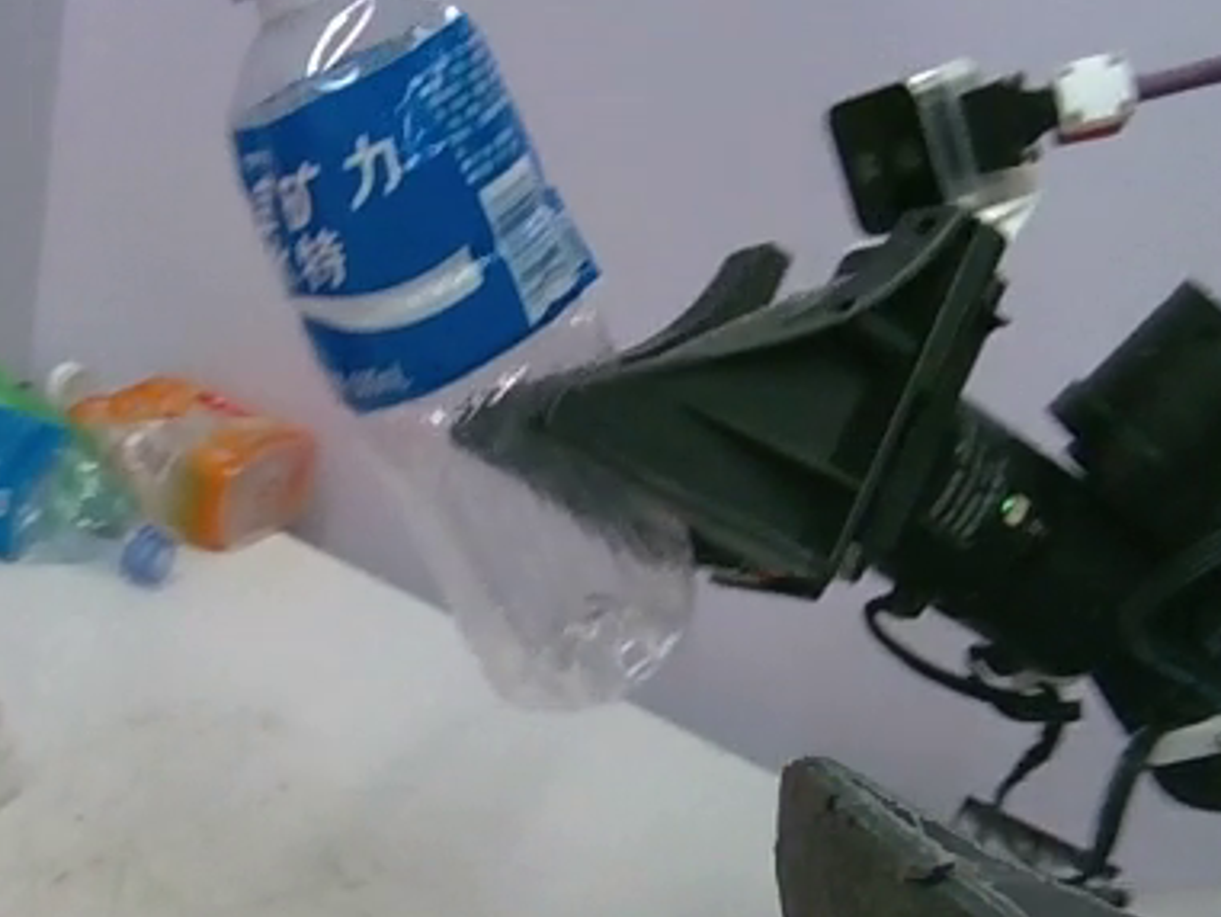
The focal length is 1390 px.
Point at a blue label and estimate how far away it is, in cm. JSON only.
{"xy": [402, 200], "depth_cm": 29.9}
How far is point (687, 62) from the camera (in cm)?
77.5
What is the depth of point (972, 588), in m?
0.39
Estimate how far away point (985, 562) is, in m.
0.39
